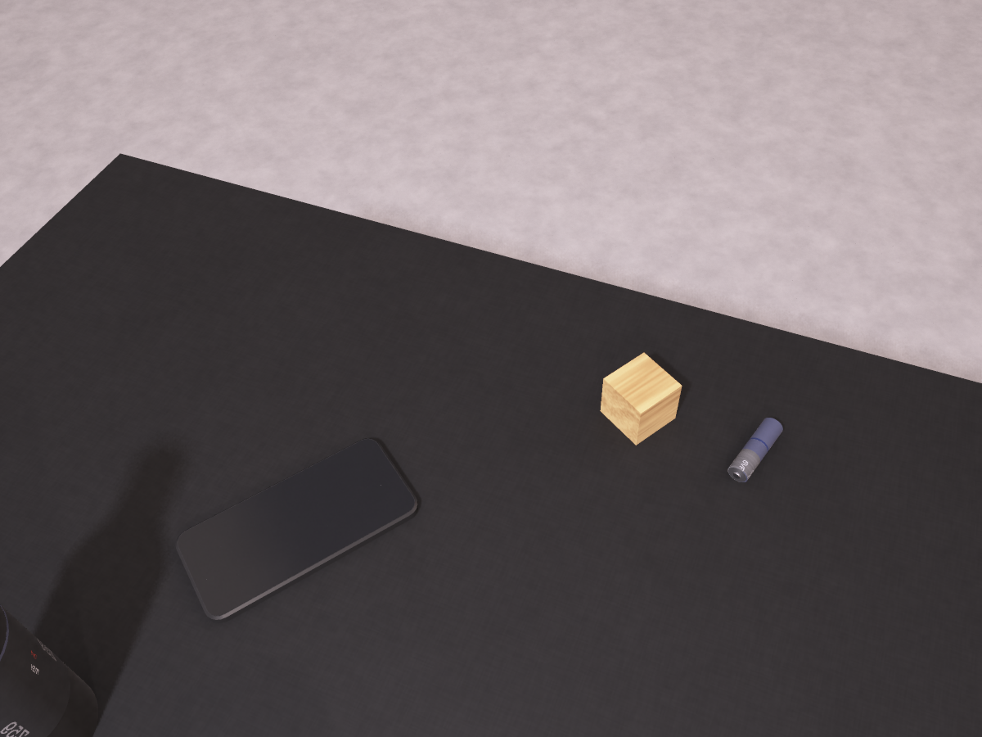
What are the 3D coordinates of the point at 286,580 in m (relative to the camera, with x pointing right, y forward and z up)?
(-0.126, 0.553, -0.130)

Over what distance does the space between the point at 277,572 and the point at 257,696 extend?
0.242 feet

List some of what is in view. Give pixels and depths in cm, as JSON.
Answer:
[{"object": "battery", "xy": [755, 449], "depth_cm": 59.2}]

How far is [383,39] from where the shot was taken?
266.0cm

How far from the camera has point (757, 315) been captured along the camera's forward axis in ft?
6.295

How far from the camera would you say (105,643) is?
541 millimetres

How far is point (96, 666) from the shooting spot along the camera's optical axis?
531 millimetres

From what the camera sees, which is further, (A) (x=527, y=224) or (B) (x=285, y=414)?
(A) (x=527, y=224)

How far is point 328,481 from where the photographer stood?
1.957 feet

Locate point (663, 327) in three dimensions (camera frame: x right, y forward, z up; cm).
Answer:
(13.1, 68.2, 3.1)

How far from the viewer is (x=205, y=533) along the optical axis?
57.6cm

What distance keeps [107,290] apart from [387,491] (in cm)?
31.6

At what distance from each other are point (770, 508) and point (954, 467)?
0.129 meters

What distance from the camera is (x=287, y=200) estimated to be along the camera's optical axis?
0.792m

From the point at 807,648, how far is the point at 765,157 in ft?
6.323

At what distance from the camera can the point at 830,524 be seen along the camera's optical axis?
22.50 inches

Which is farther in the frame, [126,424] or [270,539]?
[126,424]

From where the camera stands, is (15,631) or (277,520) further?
(277,520)
